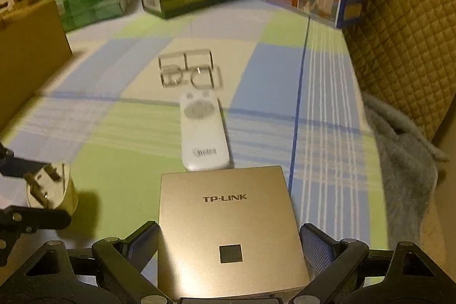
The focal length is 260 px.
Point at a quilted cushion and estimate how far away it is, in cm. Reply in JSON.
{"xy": [413, 38], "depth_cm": 46.0}
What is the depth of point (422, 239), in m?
0.481
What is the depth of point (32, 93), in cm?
34.4
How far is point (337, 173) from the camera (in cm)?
22.9
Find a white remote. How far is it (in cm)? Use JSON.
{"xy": [202, 133], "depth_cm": 24.7}
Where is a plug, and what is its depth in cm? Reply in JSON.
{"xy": [49, 189], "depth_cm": 17.4}
